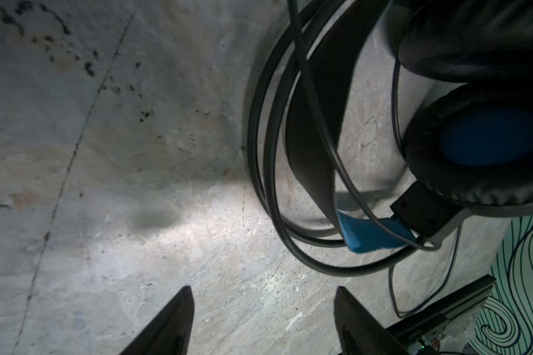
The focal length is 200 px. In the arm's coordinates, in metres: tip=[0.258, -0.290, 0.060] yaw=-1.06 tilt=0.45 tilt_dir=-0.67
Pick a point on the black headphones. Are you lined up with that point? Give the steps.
Black headphones: pixel (476, 146)
Spot straight below the gripper: (229, 235)
Gap right in the image ≈ 0.169 m
Gap up in the image ≈ 0.056 m
Image right, in the arm's axes = (cos(yaw), sin(yaw)) = (cos(-1.06), sin(-1.06)) = (0.489, -0.872)
Image up, in the arm's axes = (-sin(yaw), cos(yaw)) = (0.872, 0.489)
Move = gap right × image right + gap up × image up = 0.169 × (0.489, -0.872) + 0.056 × (0.872, 0.489) = (0.131, -0.120) m
Target = tip + move = (0.258, -0.290) + (0.131, -0.120) = (0.389, -0.410) m
Length of the move = √(0.131² + (-0.120)²) = 0.178 m
Lined up (within 0.02 m)? 0.178 ≥ 0.02, so no
